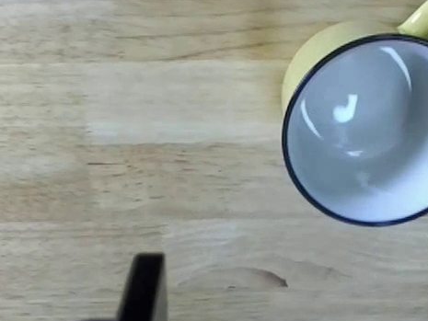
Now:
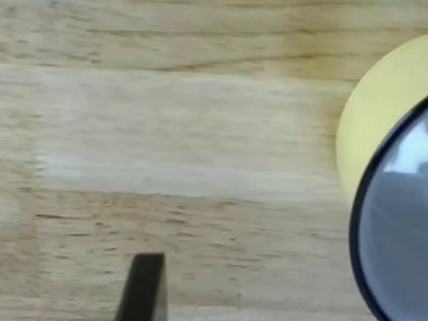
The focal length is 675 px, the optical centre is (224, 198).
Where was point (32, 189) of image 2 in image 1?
[84, 146]
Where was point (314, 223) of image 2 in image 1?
[273, 156]
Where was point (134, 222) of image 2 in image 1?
[153, 163]
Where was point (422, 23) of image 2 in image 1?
[331, 18]
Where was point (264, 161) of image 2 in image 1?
[237, 116]
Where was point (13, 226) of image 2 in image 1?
[72, 172]
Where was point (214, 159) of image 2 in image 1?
[203, 117]
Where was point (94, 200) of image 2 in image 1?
[126, 150]
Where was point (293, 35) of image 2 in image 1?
[248, 32]
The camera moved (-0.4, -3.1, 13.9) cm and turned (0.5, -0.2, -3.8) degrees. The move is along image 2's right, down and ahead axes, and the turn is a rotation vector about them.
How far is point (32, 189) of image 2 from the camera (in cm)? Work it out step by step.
In image 1: (84, 146)
Lens distortion: small
With the camera's turn undone = (84, 146) rotated by (-0.5, 0.2, 3.8) degrees = (90, 143)
Parallax in x = 90 - 32 = 58 px
Pixels from centre = 90 - 224 = -134 px
Depth = (focal length * move right - pixels from centre * move ahead) / parallax = (675 * (-0.4) - (-134) * 13.9) / 58 = (-270 - (-1862.6)) / 58 = 1592.6 / 58 = 27.5 cm
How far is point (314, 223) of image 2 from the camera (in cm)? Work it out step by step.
In image 1: (273, 156)
Lens distortion: small
With the camera's turn undone = (273, 156) rotated by (-0.5, 0.2, 3.8) degrees = (278, 165)
Parallax in y = 165 - 223 = -58 px
Pixels from centre = 165 - 198 = -33 px
Depth = (focal length * move down - pixels from centre * move ahead) / parallax = (675 * (-3.1) - (-33) * 13.9) / (-58) = (-2092.5 - (-458.7)) / (-58) = -1633.8 / (-58) = 28.2 cm
